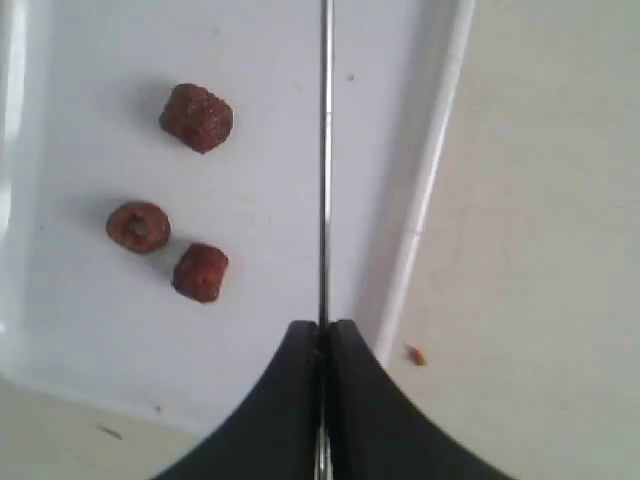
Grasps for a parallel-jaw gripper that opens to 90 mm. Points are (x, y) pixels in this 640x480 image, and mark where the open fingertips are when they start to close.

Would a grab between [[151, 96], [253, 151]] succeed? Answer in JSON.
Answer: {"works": true}

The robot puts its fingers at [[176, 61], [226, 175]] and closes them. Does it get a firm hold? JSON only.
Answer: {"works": true}

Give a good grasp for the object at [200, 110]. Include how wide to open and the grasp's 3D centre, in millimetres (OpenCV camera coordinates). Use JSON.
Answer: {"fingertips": [[200, 178], [206, 61]], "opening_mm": 49, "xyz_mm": [-49, -42, 211]}

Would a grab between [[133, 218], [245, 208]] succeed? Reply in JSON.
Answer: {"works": false, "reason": "finger_hits_object"}

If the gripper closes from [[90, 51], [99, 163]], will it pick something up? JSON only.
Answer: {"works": false, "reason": "misses"}

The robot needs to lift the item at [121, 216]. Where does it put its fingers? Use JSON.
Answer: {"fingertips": [[141, 282], [147, 164]]}

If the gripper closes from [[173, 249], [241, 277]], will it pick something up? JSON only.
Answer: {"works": true}

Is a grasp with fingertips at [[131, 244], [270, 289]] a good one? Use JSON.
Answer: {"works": false, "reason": "blocked"}

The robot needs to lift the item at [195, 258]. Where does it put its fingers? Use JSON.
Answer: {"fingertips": [[187, 333], [225, 201]]}

